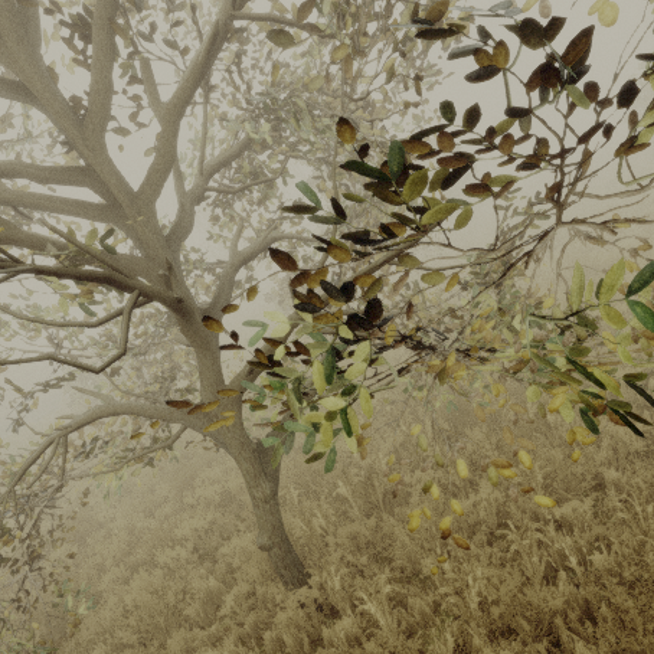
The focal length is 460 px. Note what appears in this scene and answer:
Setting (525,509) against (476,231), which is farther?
(476,231)

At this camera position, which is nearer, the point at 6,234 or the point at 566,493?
the point at 6,234

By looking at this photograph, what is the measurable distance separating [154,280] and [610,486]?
15.9 feet

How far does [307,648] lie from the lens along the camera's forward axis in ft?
13.0

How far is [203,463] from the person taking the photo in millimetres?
9010

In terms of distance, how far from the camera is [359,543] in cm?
485

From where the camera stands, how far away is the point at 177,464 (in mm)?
8795

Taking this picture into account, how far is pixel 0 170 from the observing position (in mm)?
4019

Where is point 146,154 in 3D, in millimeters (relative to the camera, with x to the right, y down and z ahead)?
(-1760, -1625, 4604)

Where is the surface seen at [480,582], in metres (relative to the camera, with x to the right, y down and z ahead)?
(1.18, 1.98, 3.40)

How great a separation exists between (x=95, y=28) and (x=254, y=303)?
1275 inches

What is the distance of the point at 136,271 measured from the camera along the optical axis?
388 cm

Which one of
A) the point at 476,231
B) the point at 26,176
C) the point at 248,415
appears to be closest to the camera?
the point at 26,176

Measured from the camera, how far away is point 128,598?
5044 mm

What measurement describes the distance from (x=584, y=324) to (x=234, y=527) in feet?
21.1

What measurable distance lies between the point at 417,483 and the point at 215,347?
127 inches

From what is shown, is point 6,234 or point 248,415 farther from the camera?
point 248,415

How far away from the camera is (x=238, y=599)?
479cm

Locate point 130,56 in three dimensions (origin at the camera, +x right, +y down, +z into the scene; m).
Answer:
(-1.62, -2.16, 3.98)

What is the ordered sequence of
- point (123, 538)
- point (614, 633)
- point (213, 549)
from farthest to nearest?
point (123, 538), point (213, 549), point (614, 633)

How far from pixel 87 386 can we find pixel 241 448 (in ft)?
54.5

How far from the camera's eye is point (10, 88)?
379 cm
